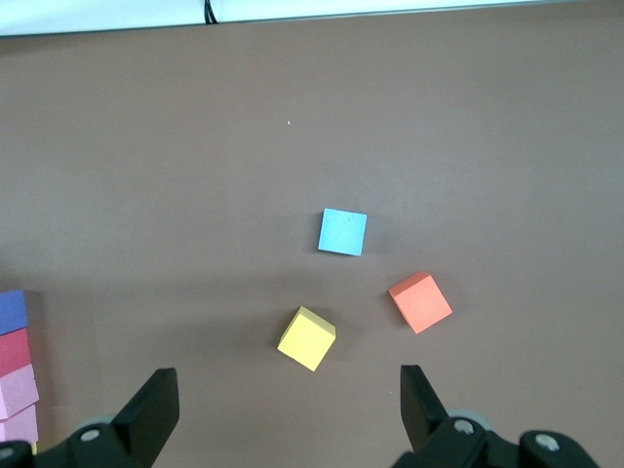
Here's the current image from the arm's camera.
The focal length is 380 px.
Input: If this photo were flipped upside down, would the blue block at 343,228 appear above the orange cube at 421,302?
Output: no
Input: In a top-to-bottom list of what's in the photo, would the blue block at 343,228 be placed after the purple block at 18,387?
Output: no
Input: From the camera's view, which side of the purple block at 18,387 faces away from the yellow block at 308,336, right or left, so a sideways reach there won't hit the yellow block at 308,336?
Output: left
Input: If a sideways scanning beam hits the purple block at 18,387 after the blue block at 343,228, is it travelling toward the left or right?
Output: left
